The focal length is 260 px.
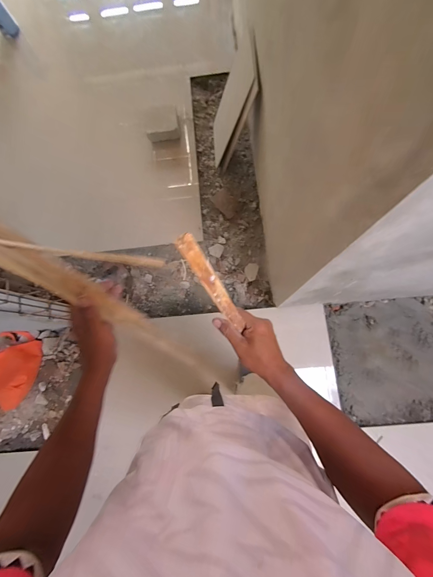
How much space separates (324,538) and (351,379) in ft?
4.165

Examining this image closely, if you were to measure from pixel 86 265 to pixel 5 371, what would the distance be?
2.217 feet

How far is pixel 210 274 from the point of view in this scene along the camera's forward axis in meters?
0.360

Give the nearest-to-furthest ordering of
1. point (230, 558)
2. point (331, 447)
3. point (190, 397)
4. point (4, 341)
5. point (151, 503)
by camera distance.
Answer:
point (230, 558) < point (151, 503) < point (331, 447) < point (190, 397) < point (4, 341)

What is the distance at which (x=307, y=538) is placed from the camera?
203 millimetres

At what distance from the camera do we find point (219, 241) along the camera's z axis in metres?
1.582

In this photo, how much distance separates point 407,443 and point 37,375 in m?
1.842

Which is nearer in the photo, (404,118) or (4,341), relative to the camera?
(404,118)

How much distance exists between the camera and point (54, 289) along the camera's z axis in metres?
0.373

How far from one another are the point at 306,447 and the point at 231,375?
31.72 inches

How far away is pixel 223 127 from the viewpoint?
167.0cm

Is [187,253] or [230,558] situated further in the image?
[187,253]

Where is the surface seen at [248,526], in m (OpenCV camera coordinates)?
(0.026, 0.190, 0.210)

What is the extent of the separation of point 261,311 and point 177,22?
2.258 metres

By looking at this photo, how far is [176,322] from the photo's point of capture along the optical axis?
122.1cm

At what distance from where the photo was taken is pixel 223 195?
1.649 meters

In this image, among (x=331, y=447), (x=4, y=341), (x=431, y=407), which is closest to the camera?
(x=331, y=447)

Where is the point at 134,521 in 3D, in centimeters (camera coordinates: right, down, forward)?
(-8.4, 23.9, 27.1)

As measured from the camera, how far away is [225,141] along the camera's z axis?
170.3cm

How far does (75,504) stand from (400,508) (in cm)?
40.5

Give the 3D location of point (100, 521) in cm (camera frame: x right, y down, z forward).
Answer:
(-12.7, 25.5, 28.9)

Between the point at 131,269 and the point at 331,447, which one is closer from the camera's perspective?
the point at 331,447

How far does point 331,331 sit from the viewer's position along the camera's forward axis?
1354 mm
